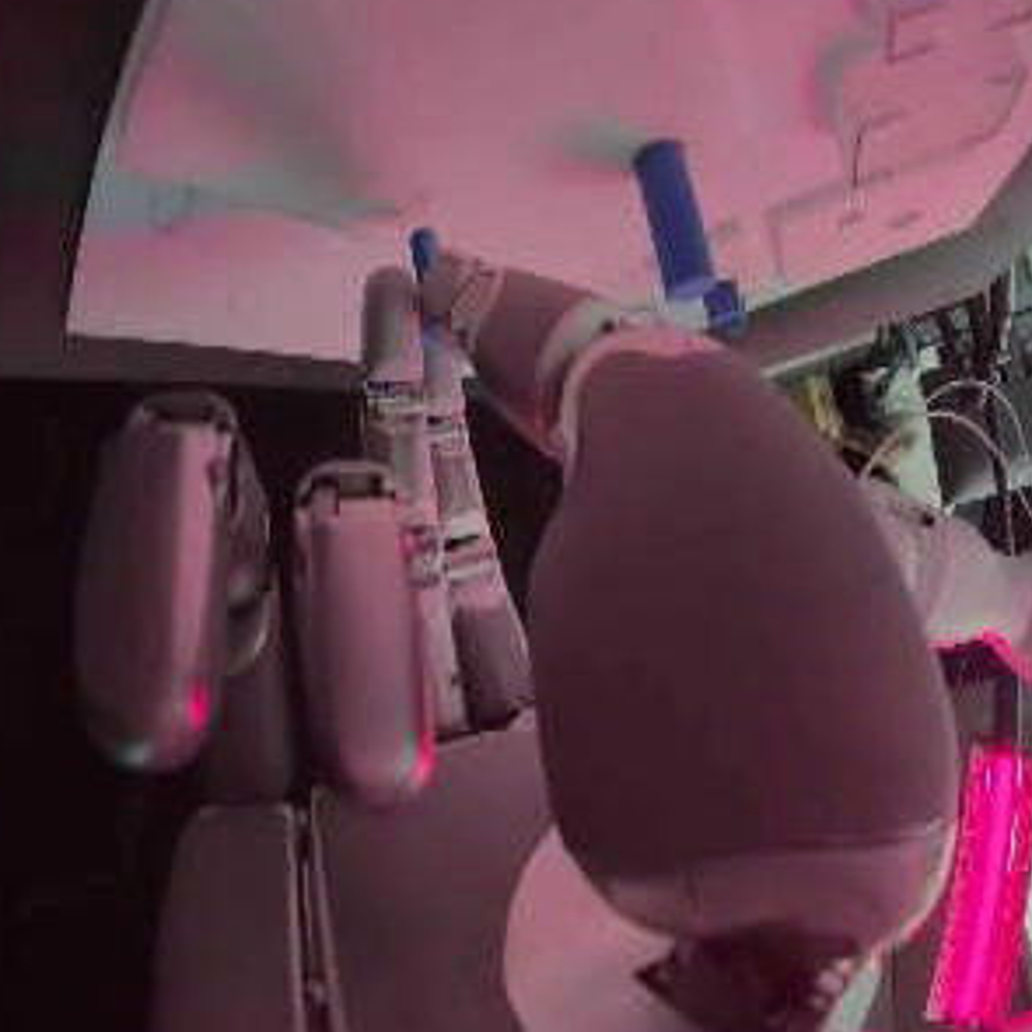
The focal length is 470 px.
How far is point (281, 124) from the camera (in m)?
0.098
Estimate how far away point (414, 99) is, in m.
0.106
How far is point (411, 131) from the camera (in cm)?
11.6
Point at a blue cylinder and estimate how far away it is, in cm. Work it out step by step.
Location: (669, 204)
Opposite edges: (655, 141), (694, 297)
Size in the image = √((694 - 655)² + (297 - 141)²) = 161 px
Physical size ≈ 4.2 cm
Distance = focal length · physical size / size in the image = 470 · 4.2 / 161 = 12.3 cm
